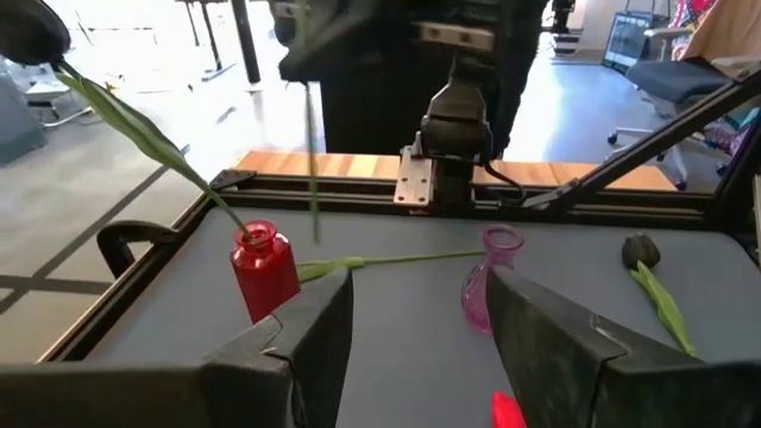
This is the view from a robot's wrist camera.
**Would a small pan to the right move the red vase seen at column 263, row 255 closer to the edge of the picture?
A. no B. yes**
B

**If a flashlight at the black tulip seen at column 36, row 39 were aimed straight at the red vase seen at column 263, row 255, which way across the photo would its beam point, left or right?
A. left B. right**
B

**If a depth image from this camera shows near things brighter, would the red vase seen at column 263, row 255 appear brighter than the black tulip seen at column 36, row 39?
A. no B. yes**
A

